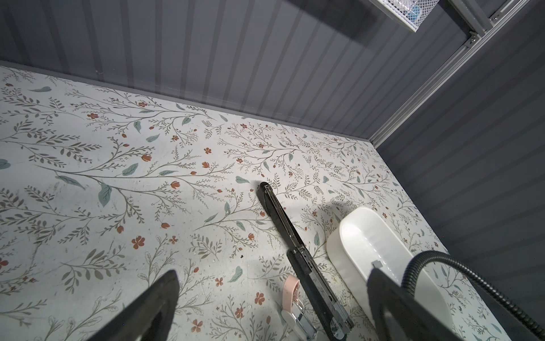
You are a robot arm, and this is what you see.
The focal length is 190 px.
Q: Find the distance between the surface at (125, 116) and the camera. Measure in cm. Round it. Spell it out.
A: thirty-nine centimetres
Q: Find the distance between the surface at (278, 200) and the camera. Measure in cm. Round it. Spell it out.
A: forty centimetres
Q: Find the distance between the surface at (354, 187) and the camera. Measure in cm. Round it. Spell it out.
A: fifty-nine centimetres
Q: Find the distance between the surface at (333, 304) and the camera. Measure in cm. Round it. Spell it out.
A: thirty-one centimetres
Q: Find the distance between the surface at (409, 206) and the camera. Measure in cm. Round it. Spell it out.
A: sixty-seven centimetres
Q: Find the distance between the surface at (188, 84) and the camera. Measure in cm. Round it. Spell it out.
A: fifty centimetres
